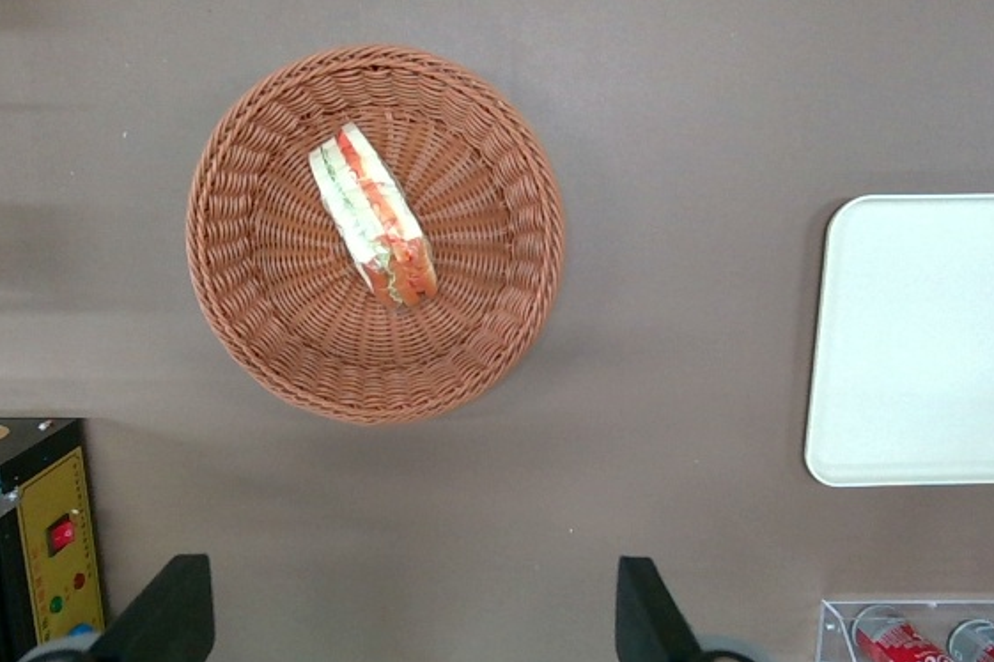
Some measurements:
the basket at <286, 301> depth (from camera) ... 58.7 centimetres
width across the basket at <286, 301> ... 29.0 centimetres
